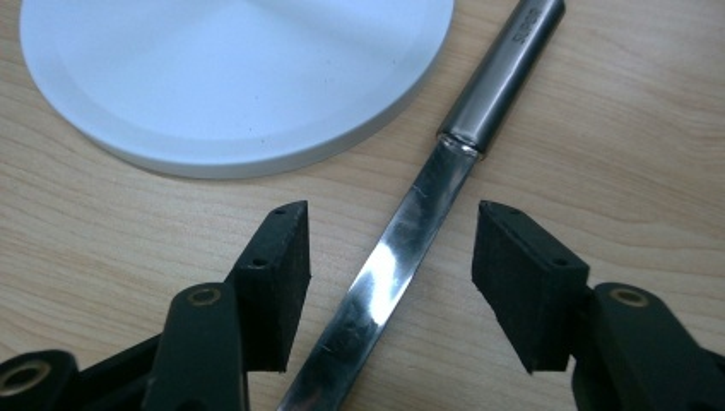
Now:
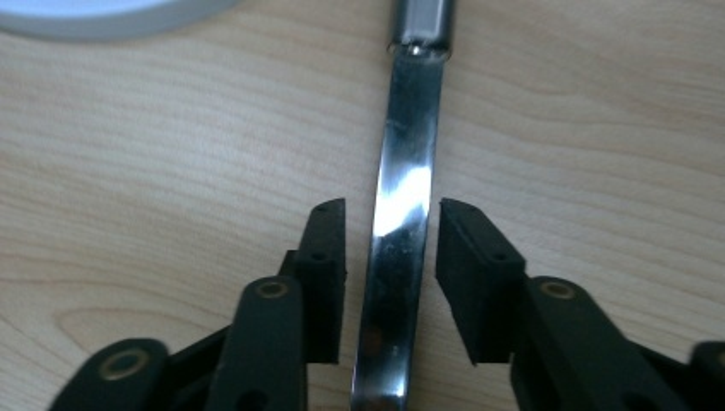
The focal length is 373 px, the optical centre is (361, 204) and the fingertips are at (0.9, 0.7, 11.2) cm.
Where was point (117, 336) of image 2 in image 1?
out of view
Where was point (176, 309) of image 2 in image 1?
out of view
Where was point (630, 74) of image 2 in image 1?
[704, 204]
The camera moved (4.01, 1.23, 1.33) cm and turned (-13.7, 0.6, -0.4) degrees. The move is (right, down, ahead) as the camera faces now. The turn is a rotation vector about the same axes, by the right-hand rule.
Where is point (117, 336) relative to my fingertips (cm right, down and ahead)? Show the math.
In image 1: out of view, so can't triangulate
Depth ≈ 11.9 cm
Right of the camera = (x − centre x) × depth / focal length = (117 − 361) × 11.9 / 373 = -7.8 cm
Down from the camera = (y − centre y) × depth / focal length = (336 − 204) × 11.9 / 373 = 4.2 cm
From the fingertips = (right, down, depth) − fingertips = (-7.8, 4.2, 11.9) − (0.9, 0.7, 11.2) = (-8.7, 3.5, 0.7) cm
Between the fingers? no
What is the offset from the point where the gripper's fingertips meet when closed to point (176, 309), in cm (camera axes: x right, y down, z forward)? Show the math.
In image 1: out of view, so can't triangulate
Depth ≈ 12.1 cm
Right of the camera = (x − centre x) × depth / focal length = (176 − 361) × 12.1 / 373 = -6.0 cm
Down from the camera = (y − centre y) × depth / focal length = (309 − 204) × 12.1 / 373 = 3.4 cm
From the fingertips = (right, down, depth) − fingertips = (-6.0, 3.4, 12.1) − (0.9, 0.7, 11.2) = (-6.9, 2.7, 0.9) cm
Between the fingers? no
